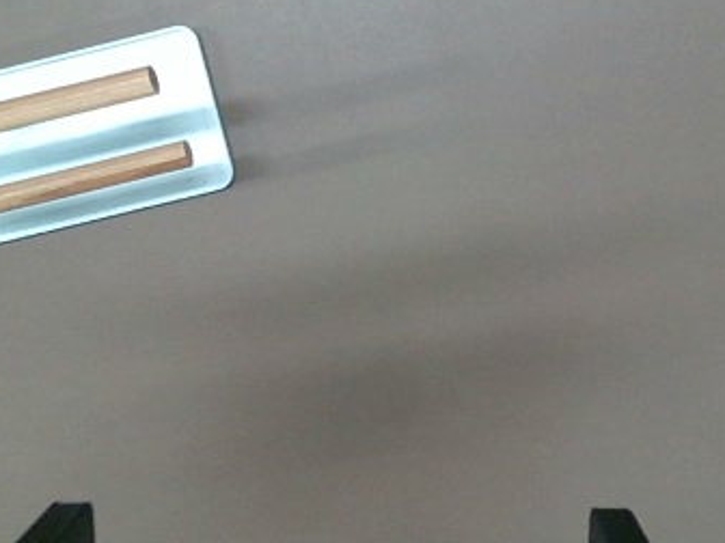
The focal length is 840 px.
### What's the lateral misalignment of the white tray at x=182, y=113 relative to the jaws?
127 mm to the left.

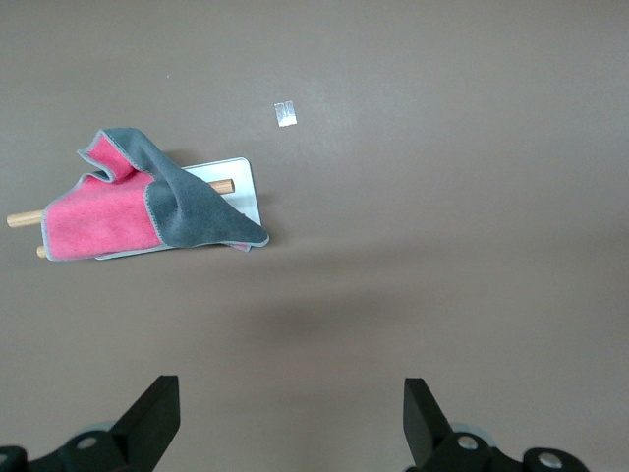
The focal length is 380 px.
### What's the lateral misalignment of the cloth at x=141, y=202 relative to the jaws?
166 mm to the left.

